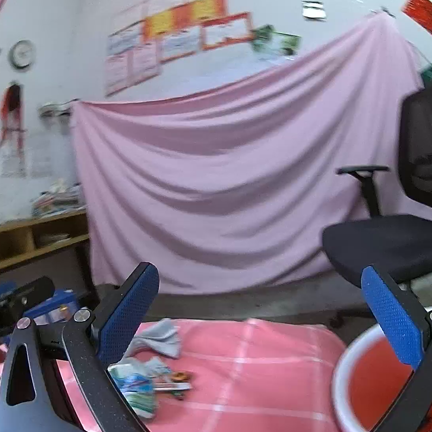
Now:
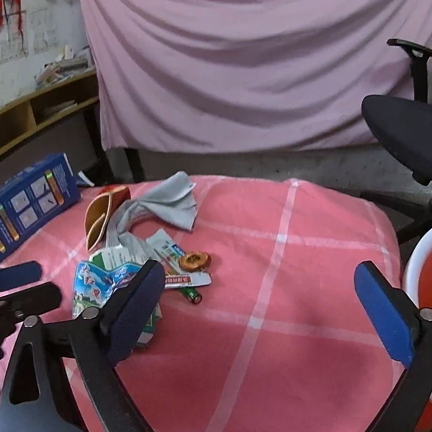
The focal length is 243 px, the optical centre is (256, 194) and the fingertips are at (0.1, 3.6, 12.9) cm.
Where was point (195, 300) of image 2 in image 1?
[180, 397]
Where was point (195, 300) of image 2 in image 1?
[179, 397]
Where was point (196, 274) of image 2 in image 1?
[180, 383]
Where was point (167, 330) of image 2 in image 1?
[161, 414]
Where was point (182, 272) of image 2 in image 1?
[171, 382]
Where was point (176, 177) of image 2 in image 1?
[164, 321]
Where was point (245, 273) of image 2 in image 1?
[213, 382]
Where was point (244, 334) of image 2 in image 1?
[211, 414]
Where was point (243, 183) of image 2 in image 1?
[214, 325]
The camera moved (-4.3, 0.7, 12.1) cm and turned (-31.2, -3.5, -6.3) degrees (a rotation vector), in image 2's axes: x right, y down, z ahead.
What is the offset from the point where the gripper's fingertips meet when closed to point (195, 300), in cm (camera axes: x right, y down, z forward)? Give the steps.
Same point in image 1: (180, 397)
Lens distortion: too large to triangulate
Depth ≈ 17.0 cm
Right of the camera ≈ -4.7 cm
Down from the camera ≈ 8.2 cm
Offset = (right, down, depth) - fingertips = (-4.7, 8.2, 17.0) - (0.1, 3.6, 12.9) = (-4.8, 4.6, 4.1) cm
Between the fingers? no
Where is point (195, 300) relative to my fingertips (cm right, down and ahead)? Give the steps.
Same point in image 1: (179, 397)
Lens distortion: too large to triangulate
Depth ≈ 16.9 cm
Right of the camera ≈ -4.7 cm
Down from the camera ≈ 8.2 cm
Offset = (right, down, depth) - fingertips = (-4.7, 8.2, 16.9) - (0.1, 3.6, 12.9) = (-4.8, 4.6, 4.0) cm
Between the fingers? no
